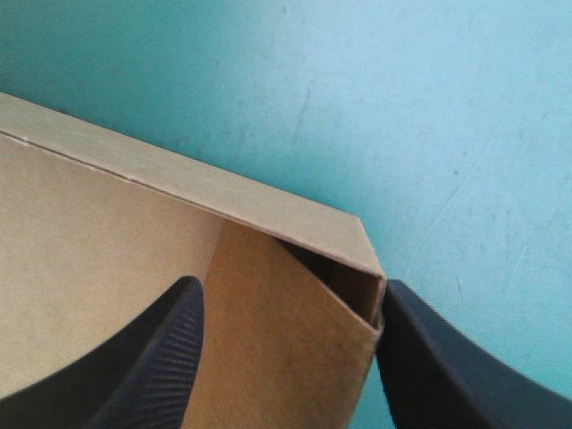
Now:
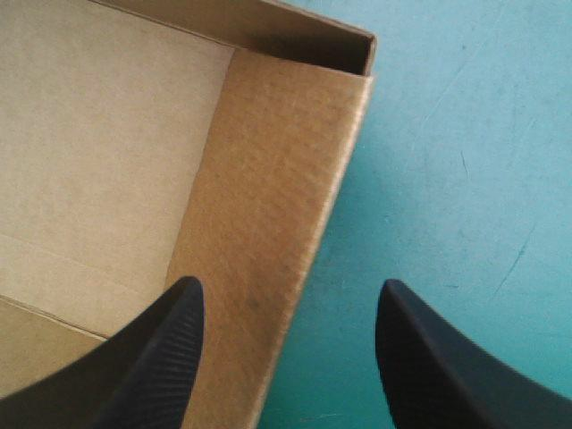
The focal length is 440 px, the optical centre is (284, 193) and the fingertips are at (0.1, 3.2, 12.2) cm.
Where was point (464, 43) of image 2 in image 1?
[456, 169]
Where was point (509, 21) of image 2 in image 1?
[500, 149]
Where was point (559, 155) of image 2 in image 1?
[551, 281]
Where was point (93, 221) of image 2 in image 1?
[78, 350]
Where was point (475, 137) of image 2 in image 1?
[469, 261]
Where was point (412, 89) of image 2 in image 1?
[405, 213]
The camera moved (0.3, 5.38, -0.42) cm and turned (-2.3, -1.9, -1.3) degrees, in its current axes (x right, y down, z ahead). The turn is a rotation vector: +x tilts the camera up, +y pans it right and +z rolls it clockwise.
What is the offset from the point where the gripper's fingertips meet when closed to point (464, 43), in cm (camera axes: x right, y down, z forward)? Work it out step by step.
In image 1: (456, 169)
Lens distortion: small
Without the rotation = (456, 169) rotated by (2.3, 1.9, 1.3) degrees = (474, 155)
Parallax in y = 155 - 43 = 112 px
Pixels from centre = 155 - 193 = -38 px
Depth = (focal length * move down - pixels from centre * move ahead) / parallax = (440 * 5.38 - (-38) * (-0.42)) / 112 = (2367.2 - 15.96) / 112 = 2351.24 / 112 = 21.0 cm
Right of the camera = (x - centre x) * depth / focal length = (464 - 284) * 21.0 / 440 = 8.6 cm
Down from the camera = (y - centre y) * depth / focal length = (43 - 193) * 21.0 / 440 = -7.2 cm
From the fingertips = (right, down, depth) - fingertips = (8.6, -7.2, 21.0) - (0.1, 3.2, 12.2) = (8.5, -10.4, 8.8) cm
Between the fingers? no
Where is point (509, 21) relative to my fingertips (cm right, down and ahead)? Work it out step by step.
In image 1: (500, 149)
Lens distortion: small
Without the rotation = (500, 149) rotated by (2.3, 1.9, 1.3) degrees = (521, 135)
Parallax in y = 135 - 21 = 114 px
Pixels from centre = 135 - 193 = -58 px
Depth = (focal length * move down - pixels from centre * move ahead) / parallax = (440 * 5.38 - (-58) * (-0.42)) / 114 = (2367.2 - 24.36) / 114 = 2342.84 / 114 = 20.6 cm
Right of the camera: about 10.4 cm
Down from the camera: about -7.9 cm
From the fingertips = (right, down, depth) - fingertips = (10.4, -7.9, 20.6) - (0.1, 3.2, 12.2) = (10.3, -11.1, 8.4) cm
Between the fingers? no
